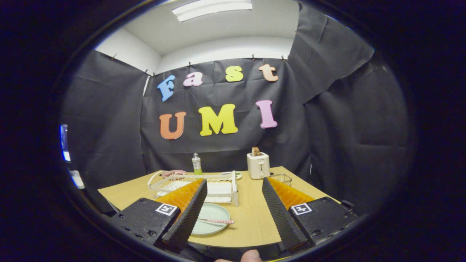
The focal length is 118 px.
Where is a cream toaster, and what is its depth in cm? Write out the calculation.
Position in the image: (258, 165)
Edges: (247, 166), (269, 164)
Apparent size = √((269 − 247)² + (166 − 164)²) = 22 px
Actual size ≈ 13.2 cm
Depth = focal length × actual size / apparent size = 118 × 13.2 / 22 = 70.8 cm
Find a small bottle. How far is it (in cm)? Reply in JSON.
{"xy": [197, 164], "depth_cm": 75.0}
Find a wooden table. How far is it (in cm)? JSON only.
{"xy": [250, 214], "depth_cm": 28.6}
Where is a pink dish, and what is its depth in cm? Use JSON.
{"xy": [175, 172], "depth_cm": 82.3}
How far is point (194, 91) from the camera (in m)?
1.060
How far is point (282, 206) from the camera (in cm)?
7.2
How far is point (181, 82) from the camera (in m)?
1.070
